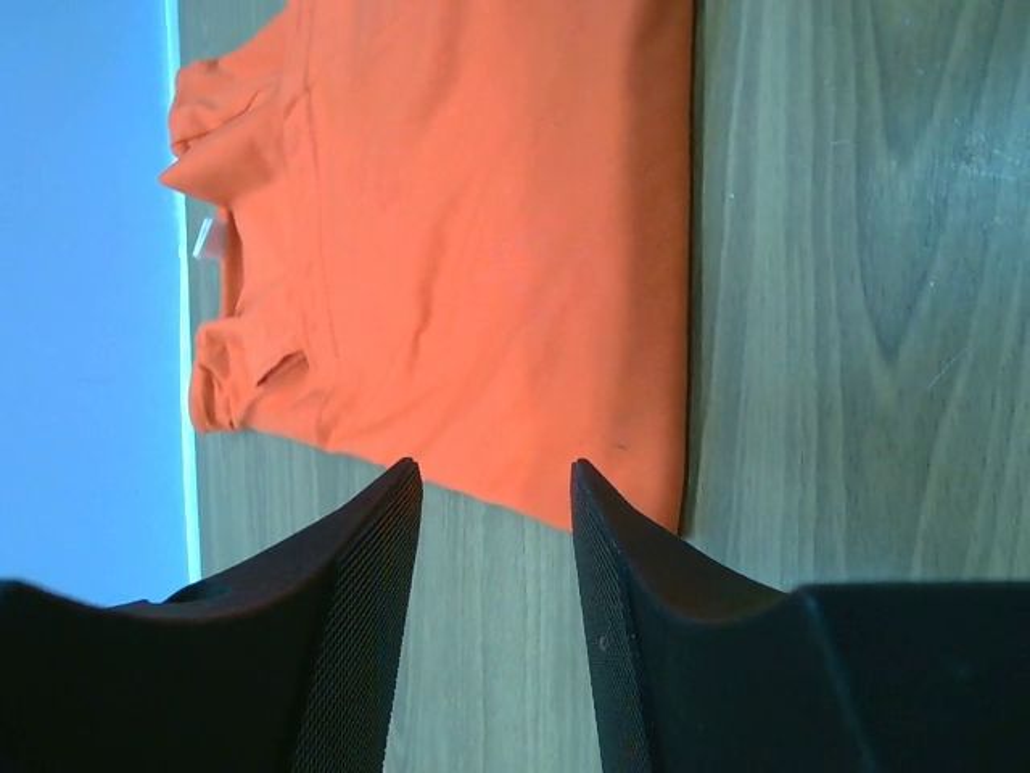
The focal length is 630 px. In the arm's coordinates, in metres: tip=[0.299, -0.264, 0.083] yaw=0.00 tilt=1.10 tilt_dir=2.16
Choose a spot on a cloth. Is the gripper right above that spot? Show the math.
Cloth: at (448, 181)
Spot straight below the gripper: (625, 444)
Offset right in the picture: about -0.081 m
Offset up in the picture: about 0.091 m
Picture right, in the arm's axes = (cos(yaw), sin(yaw)) = (cos(0.00), sin(0.00)) = (1.000, 0.000)
Picture up, in the arm's axes = (-sin(yaw), cos(yaw)) = (0.000, 1.000)
Move = offset right * picture right + offset up * picture up = -0.081 * (1.000, 0.000) + 0.091 * (0.000, 1.000) = (-0.081, 0.091) m
Goal = tip + move = (0.299, -0.264) + (-0.081, 0.091) = (0.218, -0.173) m
Length of the move = sqrt((-0.081)^2 + 0.091^2) = 0.122 m
Lined up (within 0.02 m)? 0.122 >= 0.02, so no
